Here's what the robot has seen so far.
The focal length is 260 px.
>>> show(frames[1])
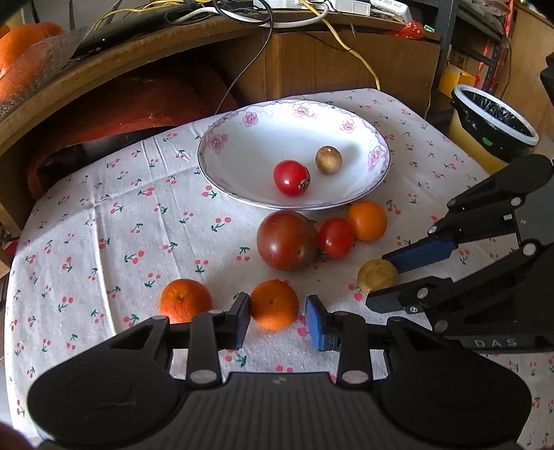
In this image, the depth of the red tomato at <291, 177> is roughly 21 centimeters.
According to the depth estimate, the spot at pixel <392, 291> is 14 centimeters from the camera.
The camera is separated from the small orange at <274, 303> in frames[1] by 15 centimeters.
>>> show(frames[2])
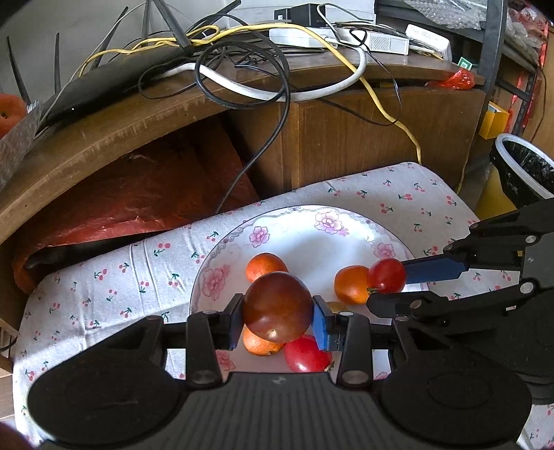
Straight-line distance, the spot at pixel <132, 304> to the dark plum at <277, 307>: 16 centimeters.
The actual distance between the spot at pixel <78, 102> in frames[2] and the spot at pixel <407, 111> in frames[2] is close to 39 centimeters.
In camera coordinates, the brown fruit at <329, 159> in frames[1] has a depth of 22 centimeters.
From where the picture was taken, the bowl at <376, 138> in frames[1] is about 24 centimeters away.
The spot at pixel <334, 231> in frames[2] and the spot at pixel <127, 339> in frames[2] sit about 20 centimeters from each other.
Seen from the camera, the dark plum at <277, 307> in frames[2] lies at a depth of 13 centimeters.
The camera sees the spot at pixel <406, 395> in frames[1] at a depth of 5 centimeters.
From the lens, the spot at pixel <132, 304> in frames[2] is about 21 centimeters away.
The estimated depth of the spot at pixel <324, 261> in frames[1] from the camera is 19 centimeters.
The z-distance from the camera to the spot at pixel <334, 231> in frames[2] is 24 centimeters.
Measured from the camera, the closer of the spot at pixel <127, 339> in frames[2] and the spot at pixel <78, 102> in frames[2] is the spot at pixel <127, 339> in frames[2].
